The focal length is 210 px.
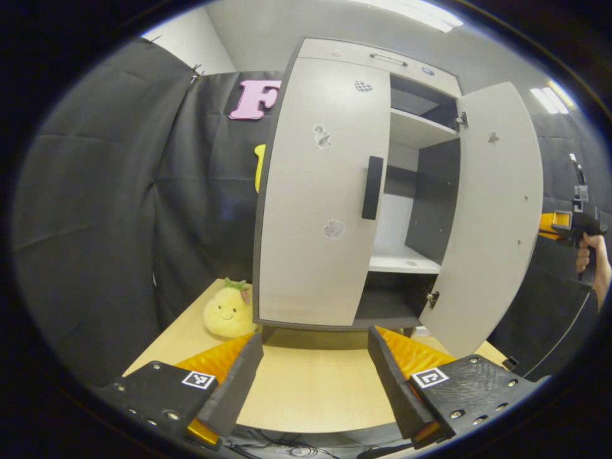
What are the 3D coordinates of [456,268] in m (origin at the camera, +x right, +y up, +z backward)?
(0.416, -0.121, -0.444)

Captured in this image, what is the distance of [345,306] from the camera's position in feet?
1.70

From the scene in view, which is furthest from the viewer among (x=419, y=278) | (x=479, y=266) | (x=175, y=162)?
(x=175, y=162)

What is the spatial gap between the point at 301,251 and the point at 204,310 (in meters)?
0.40

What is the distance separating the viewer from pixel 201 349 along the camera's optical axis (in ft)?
1.55

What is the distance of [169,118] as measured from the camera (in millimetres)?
758

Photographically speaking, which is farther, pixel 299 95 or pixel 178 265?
pixel 178 265

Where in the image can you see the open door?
(497, 213)

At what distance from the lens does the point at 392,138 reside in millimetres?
656

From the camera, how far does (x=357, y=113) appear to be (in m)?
0.41

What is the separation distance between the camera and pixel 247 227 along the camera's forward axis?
0.98m

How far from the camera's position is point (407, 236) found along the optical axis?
78.7cm

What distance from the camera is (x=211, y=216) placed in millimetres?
947

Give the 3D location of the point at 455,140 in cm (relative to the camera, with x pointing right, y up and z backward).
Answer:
(47.2, 32.7, -45.9)

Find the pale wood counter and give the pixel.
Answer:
(301, 389)

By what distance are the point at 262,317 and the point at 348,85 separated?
2.472 feet

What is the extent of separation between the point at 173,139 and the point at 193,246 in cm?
66.7

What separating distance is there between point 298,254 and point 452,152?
1.973ft

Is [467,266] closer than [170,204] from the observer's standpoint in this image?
Yes
